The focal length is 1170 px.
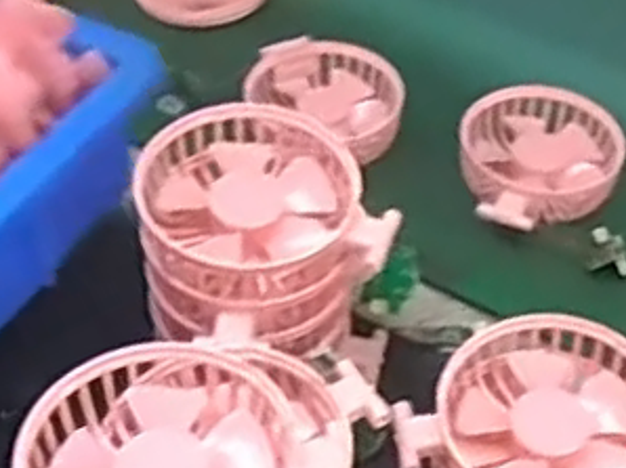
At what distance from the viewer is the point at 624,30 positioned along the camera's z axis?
78.9 cm

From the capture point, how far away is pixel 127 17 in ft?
2.514

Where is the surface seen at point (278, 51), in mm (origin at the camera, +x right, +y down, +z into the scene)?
(-21, -110, 703)

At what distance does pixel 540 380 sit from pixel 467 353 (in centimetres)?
3.3

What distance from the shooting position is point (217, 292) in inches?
18.26

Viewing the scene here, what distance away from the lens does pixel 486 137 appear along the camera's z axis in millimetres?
664

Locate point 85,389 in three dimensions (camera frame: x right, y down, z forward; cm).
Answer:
(-7.9, 5.4, 41.2)

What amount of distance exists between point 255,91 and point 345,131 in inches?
2.42

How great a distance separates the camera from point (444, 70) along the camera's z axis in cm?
77.2

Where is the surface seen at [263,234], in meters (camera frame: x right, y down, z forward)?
(-0.020, 0.000, 0.476)

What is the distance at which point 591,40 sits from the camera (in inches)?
30.85

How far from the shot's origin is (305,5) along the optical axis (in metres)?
0.789

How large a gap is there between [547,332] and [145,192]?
0.178 metres

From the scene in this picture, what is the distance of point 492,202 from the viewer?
2.028ft

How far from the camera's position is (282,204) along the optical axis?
0.494 metres

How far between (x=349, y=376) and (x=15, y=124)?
165 millimetres
